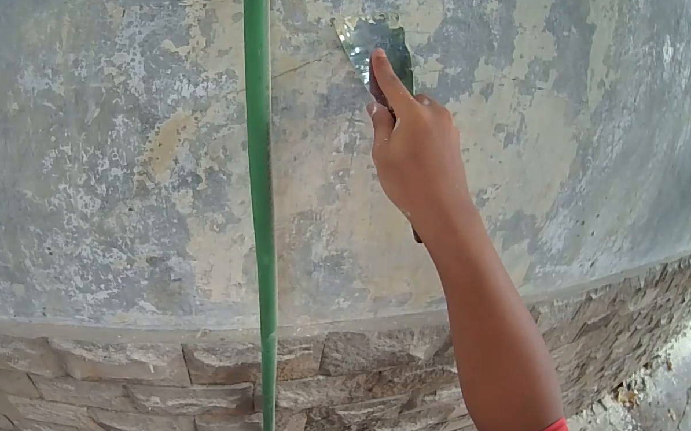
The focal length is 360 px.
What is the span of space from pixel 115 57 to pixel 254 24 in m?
0.13

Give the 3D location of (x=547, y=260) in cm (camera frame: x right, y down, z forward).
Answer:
(36.3, 7.4, 55.6)

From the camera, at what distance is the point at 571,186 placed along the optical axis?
0.48 metres

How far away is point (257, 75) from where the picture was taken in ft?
0.80

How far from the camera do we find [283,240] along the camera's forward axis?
0.39m

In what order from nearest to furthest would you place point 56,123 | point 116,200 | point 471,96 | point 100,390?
point 56,123, point 116,200, point 471,96, point 100,390

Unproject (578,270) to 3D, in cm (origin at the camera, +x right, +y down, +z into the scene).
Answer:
(48.9, 10.5, 61.5)

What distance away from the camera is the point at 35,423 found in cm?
42.3

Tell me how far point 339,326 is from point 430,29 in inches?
15.08

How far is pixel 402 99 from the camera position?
26.0 centimetres

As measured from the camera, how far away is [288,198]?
362mm

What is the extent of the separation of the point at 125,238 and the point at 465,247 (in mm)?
329

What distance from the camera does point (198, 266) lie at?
369mm

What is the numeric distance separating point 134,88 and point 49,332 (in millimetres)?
364

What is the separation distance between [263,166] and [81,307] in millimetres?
318

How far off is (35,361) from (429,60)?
639mm

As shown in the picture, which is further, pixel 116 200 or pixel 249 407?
pixel 249 407

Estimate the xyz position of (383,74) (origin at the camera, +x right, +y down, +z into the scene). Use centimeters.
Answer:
(3.4, -11.4, 27.6)

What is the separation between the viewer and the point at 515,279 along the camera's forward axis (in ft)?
1.81

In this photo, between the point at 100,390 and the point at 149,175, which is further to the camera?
the point at 100,390

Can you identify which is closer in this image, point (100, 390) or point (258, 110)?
point (258, 110)

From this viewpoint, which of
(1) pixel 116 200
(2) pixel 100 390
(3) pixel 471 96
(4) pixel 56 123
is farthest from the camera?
(2) pixel 100 390

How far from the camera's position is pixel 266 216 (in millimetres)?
303
